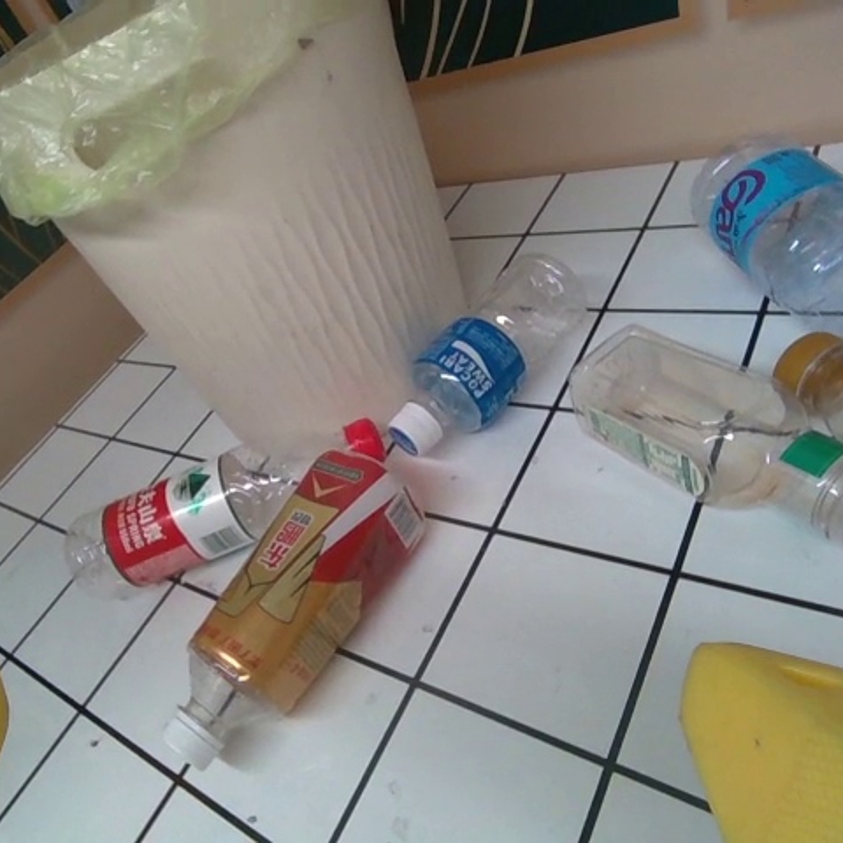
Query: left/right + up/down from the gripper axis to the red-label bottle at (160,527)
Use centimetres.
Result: Left by 11 centimetres, down by 18 centimetres
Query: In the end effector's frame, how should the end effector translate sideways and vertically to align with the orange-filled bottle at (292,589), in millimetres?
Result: Left by 20 millimetres, down by 161 millimetres
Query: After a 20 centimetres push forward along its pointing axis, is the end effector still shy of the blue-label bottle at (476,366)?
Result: Yes
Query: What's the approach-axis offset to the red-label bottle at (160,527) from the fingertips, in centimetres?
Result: 30 centimetres
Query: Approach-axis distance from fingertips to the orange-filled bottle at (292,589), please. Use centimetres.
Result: 21 centimetres
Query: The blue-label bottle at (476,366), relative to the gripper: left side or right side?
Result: Right
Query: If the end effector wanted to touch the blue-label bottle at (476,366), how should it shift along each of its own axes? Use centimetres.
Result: Right by 9 centimetres, down by 8 centimetres, forward by 33 centimetres
